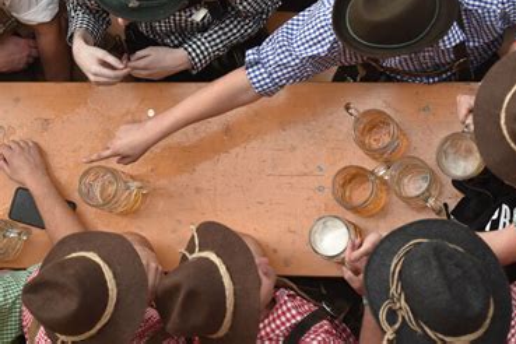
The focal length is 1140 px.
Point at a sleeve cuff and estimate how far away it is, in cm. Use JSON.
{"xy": [260, 74], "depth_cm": 244.2}
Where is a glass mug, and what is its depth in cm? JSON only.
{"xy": [111, 190], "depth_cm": 247.2}
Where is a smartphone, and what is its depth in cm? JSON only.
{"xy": [28, 209], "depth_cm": 253.5}
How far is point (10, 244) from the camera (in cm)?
252.7
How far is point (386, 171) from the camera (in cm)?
240.1
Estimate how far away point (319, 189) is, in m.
2.440
